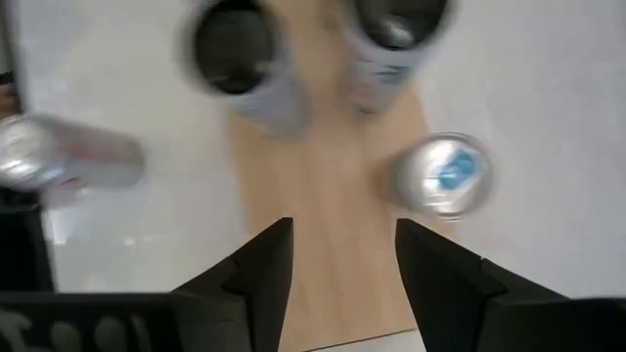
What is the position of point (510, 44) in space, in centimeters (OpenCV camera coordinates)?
(21.9, -15.2, 35.7)

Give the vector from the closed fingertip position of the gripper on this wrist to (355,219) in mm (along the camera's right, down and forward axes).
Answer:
(27, 22, 205)

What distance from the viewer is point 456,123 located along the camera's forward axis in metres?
0.356

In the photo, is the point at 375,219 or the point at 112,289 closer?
the point at 375,219

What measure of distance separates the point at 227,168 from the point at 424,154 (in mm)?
249

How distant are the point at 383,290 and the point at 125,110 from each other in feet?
1.187

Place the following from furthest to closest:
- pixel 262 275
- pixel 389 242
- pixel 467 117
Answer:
pixel 467 117 > pixel 389 242 > pixel 262 275

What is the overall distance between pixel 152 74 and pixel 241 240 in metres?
0.227

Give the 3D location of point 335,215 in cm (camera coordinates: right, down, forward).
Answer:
(1.9, 3.7, 31.6)

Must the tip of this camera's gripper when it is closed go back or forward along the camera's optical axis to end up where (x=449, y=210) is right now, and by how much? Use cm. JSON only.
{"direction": "forward", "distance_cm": 7.2}

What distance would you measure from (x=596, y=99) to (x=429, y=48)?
1.017 feet

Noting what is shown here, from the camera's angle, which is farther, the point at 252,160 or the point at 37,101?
the point at 37,101

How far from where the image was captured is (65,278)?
378 millimetres

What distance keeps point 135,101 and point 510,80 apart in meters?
0.439

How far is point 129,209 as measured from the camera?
0.375 m

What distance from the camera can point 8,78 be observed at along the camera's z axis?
0.390 metres

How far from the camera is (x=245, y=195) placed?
0.322m

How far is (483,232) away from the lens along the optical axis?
349 mm

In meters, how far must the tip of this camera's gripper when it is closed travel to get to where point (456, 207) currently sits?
0.099

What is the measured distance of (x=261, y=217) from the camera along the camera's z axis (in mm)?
320

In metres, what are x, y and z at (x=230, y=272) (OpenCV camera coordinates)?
(-0.018, 0.020, 0.067)

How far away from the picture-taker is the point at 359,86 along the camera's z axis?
23.1cm

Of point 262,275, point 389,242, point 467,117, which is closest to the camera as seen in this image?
point 262,275

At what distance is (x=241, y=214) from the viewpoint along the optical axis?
36.5cm

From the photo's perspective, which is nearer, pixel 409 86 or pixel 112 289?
pixel 409 86

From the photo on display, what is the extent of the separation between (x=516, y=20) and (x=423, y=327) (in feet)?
1.322

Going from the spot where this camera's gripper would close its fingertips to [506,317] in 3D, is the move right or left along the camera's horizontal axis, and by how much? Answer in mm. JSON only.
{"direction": "right", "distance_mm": 22}
